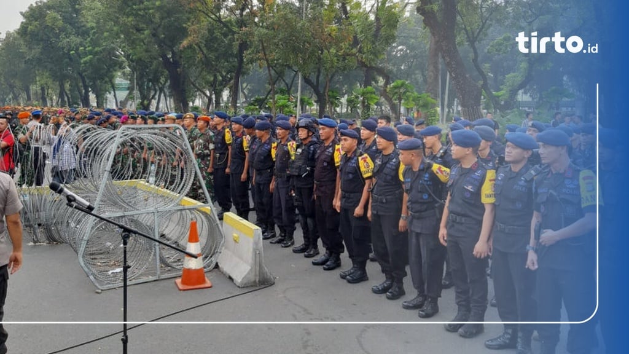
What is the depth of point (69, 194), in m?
3.021
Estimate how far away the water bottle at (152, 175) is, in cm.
614.5
